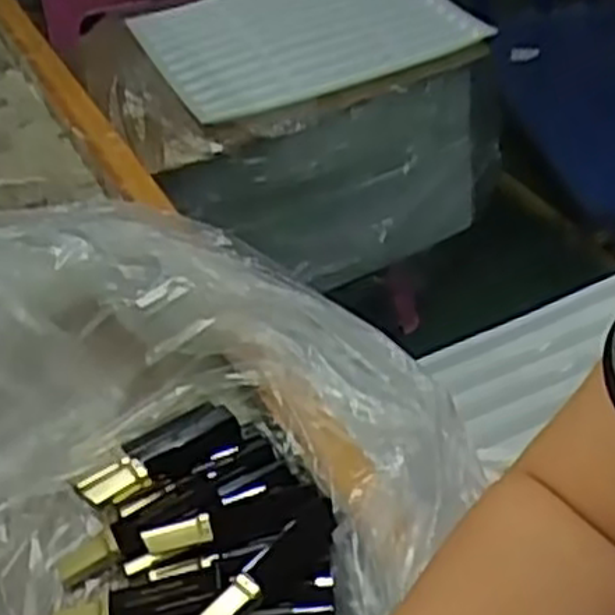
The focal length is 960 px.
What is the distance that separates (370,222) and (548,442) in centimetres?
100.1

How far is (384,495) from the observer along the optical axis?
16.93 inches

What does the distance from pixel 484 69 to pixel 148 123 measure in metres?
0.494

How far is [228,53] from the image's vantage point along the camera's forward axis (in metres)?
1.321

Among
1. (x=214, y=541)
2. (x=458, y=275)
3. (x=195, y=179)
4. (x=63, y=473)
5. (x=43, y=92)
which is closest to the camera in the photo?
(x=214, y=541)

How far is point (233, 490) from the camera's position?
47.7 centimetres

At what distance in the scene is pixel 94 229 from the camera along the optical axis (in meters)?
0.545

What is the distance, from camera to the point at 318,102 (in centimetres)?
122.0

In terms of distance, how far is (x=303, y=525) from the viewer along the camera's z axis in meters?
0.438

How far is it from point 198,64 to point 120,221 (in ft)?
2.625

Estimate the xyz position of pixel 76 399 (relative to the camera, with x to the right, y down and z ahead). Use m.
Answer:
(-0.128, 0.051, 0.531)

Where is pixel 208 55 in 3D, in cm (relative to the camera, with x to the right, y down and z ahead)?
(-13.2, -33.7, 131.3)

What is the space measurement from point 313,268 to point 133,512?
93.4cm

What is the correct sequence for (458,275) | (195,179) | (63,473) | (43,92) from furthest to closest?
(458,275) → (195,179) → (43,92) → (63,473)

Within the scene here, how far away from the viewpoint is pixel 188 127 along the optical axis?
3.888 feet

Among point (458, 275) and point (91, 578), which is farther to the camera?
point (458, 275)

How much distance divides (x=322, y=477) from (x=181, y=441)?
9.7cm

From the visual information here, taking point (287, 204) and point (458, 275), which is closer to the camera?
point (287, 204)

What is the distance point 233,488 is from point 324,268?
0.935 m

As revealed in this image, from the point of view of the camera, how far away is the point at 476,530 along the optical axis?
0.360m

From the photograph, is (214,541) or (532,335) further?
(532,335)

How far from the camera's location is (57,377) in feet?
1.750

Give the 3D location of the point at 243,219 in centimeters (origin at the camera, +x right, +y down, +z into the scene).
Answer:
(-8.3, -11.4, 126.0)
